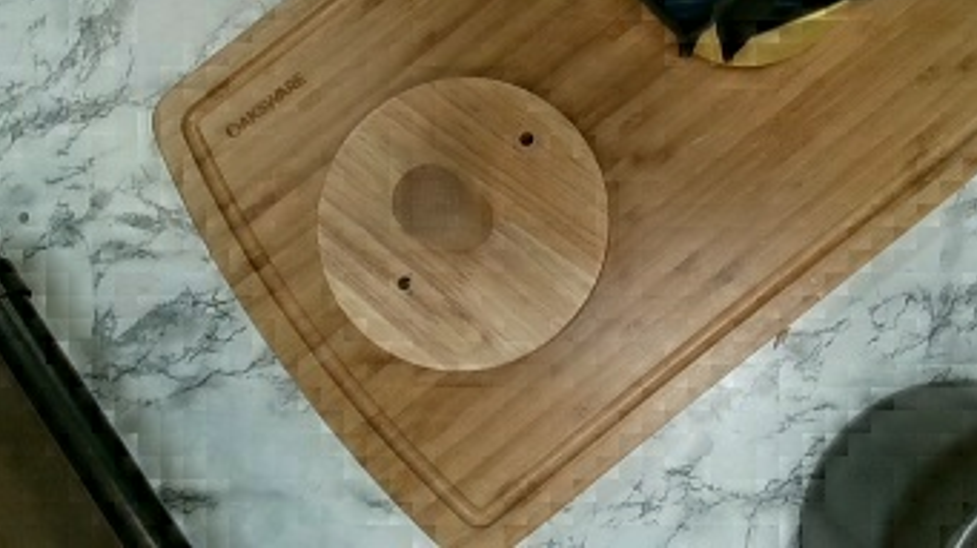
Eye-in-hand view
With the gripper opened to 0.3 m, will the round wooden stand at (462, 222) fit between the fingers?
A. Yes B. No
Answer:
A
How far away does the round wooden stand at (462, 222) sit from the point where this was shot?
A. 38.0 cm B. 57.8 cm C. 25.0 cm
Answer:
A
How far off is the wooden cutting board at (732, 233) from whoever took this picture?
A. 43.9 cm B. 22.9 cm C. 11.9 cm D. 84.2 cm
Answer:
A
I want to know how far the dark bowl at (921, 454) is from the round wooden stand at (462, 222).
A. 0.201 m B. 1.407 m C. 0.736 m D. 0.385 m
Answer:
A
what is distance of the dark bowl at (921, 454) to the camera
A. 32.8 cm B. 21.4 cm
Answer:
A
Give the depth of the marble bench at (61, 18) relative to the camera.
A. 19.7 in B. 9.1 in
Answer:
A
